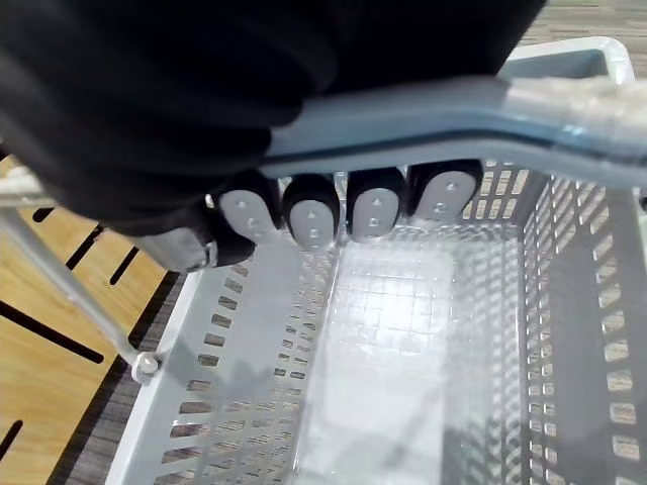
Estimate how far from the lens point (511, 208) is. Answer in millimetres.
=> 318 mm
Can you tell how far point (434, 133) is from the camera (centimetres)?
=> 6 cm
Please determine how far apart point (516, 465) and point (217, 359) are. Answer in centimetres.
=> 27 cm
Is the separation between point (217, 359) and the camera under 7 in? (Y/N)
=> N
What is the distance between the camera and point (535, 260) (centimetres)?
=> 28 cm
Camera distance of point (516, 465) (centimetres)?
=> 26 cm
